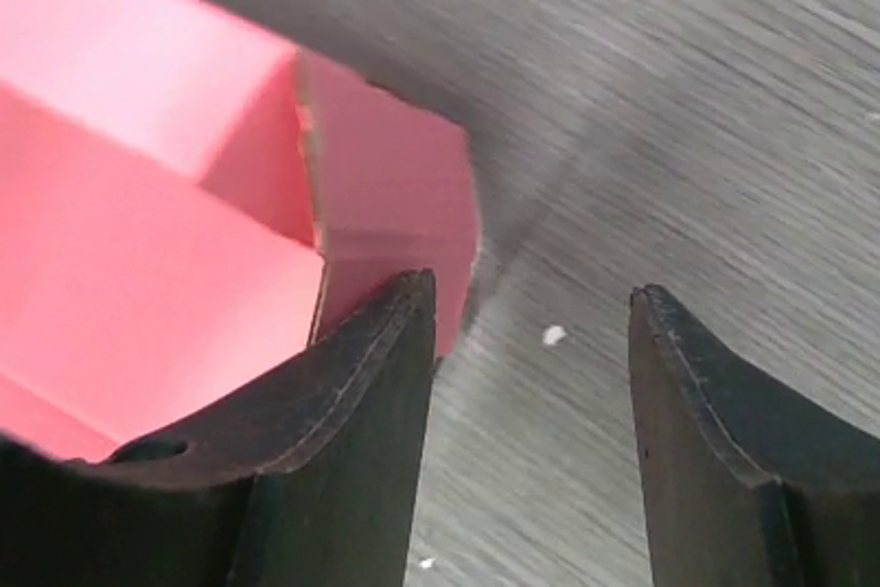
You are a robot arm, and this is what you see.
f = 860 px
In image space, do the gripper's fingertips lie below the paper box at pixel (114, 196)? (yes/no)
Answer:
yes
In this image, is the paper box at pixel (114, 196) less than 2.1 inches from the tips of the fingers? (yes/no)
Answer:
no
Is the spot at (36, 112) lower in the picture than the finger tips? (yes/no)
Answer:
no
